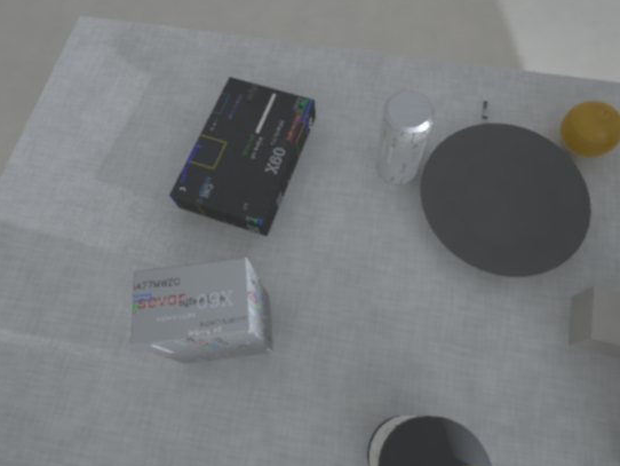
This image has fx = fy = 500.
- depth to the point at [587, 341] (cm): 51.5
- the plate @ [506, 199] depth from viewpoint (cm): 60.4
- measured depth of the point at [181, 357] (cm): 51.7
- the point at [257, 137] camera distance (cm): 60.8
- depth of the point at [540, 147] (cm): 61.0
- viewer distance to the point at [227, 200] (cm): 58.2
